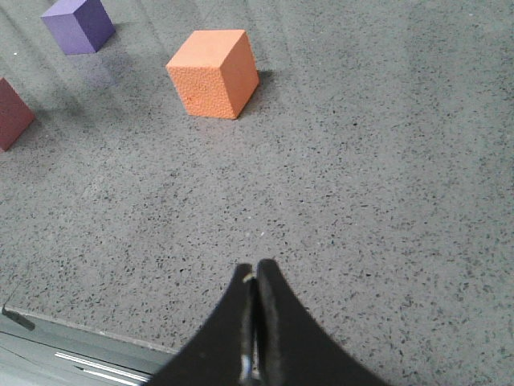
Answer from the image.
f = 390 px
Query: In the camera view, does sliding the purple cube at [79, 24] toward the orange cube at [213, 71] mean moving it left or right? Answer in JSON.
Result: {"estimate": "right"}
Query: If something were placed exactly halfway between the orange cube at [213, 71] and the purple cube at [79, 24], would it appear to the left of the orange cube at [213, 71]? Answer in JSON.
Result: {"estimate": "yes"}
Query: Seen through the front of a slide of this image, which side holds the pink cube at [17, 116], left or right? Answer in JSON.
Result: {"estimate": "left"}
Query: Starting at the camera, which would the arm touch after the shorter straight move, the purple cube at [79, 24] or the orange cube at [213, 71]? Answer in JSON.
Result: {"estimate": "the orange cube"}
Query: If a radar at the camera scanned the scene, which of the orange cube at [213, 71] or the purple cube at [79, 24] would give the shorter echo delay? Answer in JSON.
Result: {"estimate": "the orange cube"}
